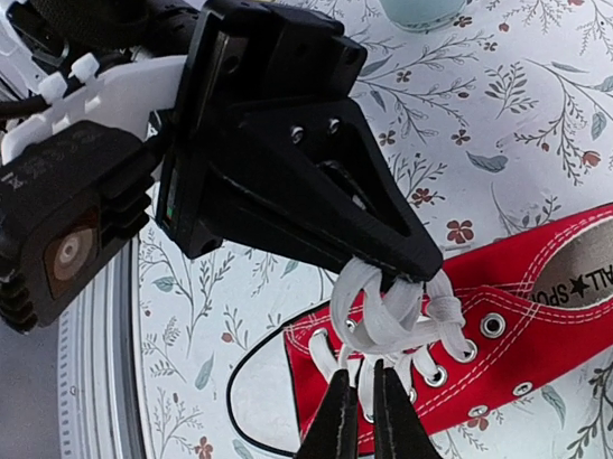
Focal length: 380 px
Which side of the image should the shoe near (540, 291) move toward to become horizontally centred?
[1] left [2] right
[1]
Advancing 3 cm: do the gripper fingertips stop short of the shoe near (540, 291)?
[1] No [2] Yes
[2]
